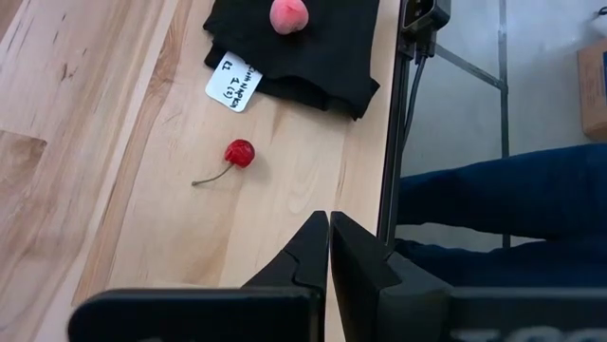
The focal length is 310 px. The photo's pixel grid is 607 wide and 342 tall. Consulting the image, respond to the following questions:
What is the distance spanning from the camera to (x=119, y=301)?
1.35 inches

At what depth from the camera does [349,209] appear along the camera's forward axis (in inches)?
11.70

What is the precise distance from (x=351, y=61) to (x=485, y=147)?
179.9 cm

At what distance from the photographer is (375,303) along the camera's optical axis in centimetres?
6.0

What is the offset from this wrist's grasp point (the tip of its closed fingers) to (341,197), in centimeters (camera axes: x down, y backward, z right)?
(0.3, -18.7, 2.5)

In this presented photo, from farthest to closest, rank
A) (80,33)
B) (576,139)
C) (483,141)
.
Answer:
(576,139) > (483,141) > (80,33)

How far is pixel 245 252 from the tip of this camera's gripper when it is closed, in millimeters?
158

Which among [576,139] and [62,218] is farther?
[576,139]

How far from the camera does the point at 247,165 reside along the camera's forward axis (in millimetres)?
248

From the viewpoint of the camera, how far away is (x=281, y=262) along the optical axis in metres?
0.068

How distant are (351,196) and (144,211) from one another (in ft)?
0.590

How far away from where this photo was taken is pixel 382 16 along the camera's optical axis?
1.179 ft

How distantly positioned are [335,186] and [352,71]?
11.0 cm

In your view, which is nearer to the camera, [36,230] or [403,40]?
[36,230]

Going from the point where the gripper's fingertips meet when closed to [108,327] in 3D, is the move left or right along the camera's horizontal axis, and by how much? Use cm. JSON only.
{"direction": "left", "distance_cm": 3.3}

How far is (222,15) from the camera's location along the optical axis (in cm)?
26.9

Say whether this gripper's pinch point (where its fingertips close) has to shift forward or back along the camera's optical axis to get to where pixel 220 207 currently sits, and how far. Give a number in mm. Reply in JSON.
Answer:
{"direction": "forward", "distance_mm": 137}

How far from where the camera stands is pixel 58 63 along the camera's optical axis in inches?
8.43

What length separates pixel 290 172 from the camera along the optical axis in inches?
10.92

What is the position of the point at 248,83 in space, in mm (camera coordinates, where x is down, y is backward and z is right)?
(-79, -268, -50)

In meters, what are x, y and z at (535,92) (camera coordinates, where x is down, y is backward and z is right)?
(-0.573, -2.150, 1.626)

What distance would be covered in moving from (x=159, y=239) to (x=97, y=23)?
16.9cm

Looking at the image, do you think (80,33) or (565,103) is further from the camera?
(565,103)

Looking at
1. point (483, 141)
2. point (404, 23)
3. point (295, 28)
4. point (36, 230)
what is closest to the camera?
point (36, 230)

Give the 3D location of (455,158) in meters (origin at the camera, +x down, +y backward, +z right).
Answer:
(-0.084, -1.659, 0.814)

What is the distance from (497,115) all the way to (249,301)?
2.254 meters

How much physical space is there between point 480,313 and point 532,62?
2840 mm
